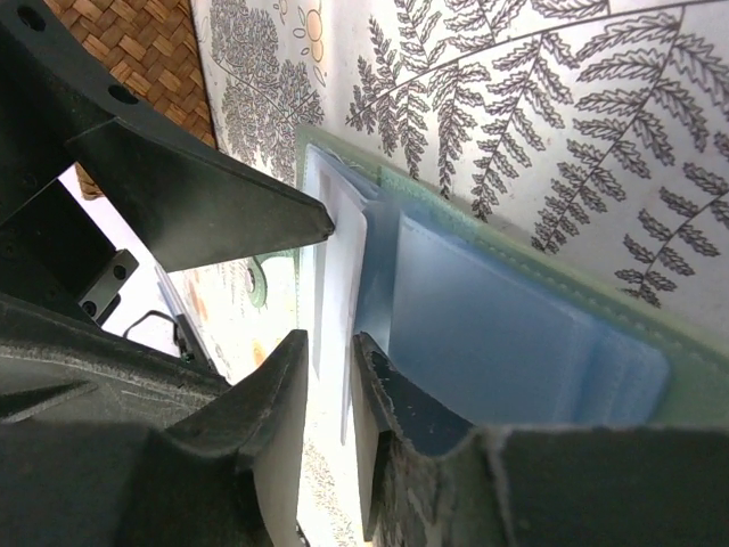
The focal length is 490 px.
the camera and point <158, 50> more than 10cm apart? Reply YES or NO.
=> YES
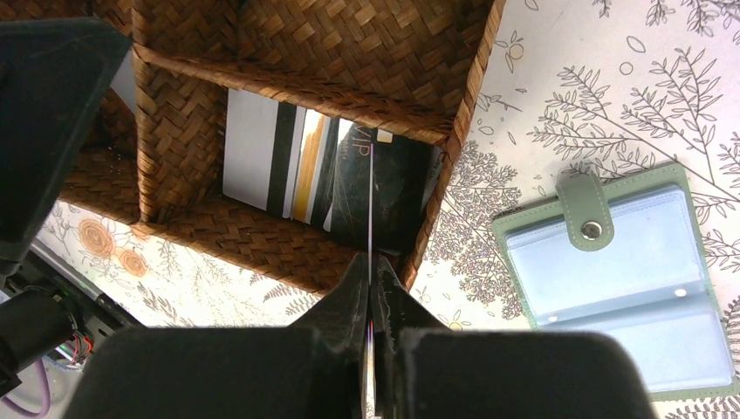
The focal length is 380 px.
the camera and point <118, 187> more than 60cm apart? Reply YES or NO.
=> NO
